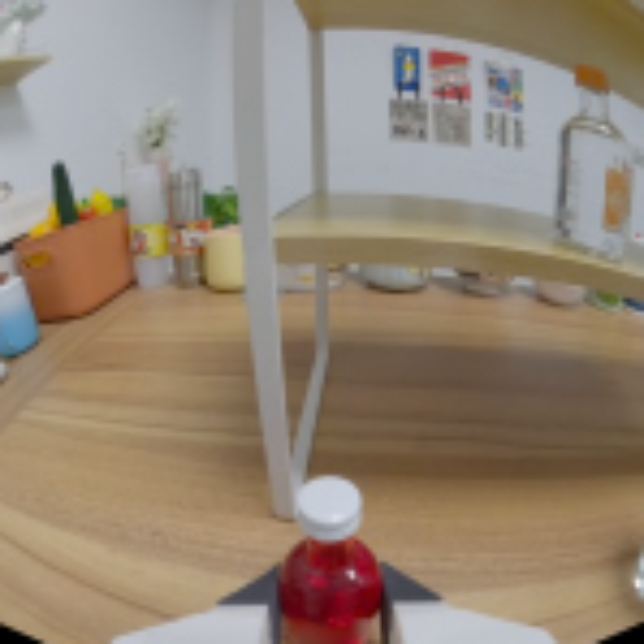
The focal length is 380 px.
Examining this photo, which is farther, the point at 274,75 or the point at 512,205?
the point at 512,205

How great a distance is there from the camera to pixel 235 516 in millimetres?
197

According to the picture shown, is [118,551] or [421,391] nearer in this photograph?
[118,551]

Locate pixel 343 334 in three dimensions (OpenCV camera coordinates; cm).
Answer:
(2.4, 1.4, 42.0)

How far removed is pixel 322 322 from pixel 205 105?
1.828 metres

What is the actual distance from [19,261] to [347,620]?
668 millimetres

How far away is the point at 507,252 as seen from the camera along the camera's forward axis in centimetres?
12.4

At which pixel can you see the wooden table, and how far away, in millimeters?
(464, 421), 277 millimeters

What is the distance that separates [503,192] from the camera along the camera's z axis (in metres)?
1.730

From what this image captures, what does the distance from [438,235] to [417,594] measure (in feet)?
0.397

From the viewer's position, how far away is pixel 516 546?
0.547ft

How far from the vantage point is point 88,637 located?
4.30 inches

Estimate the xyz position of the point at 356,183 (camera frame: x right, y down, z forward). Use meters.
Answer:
(0.172, -0.708, 1.820)

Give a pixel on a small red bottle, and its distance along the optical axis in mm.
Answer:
(330, 589), 95 mm

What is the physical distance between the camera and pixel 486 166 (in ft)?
5.559

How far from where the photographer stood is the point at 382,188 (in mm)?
1813

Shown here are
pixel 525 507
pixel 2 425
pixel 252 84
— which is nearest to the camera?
pixel 252 84

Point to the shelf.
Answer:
[486, 235]

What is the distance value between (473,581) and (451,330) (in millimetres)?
319

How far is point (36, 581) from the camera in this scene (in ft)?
0.432
